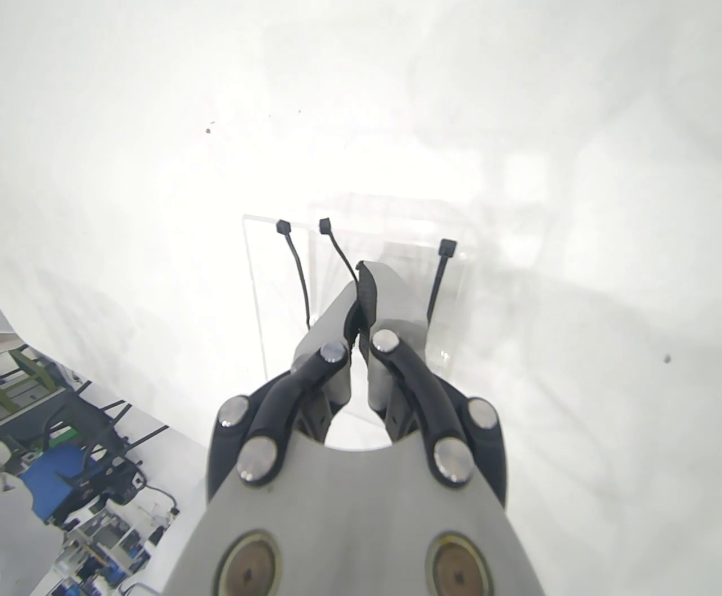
pixel (395, 323) z-depth ... 8 cm
pixel (317, 34) depth value ... 10 cm
depth of pixel (137, 260) ... 22 cm
camera-to-pixel (388, 251) distance ... 13 cm
Euclidean pixel (388, 251)–pixel (416, 314) ... 5 cm
pixel (222, 204) distance to camera ... 16 cm
direct distance pixel (501, 218)–pixel (137, 260) ... 28 cm
viewer distance to pixel (416, 314) ... 8 cm
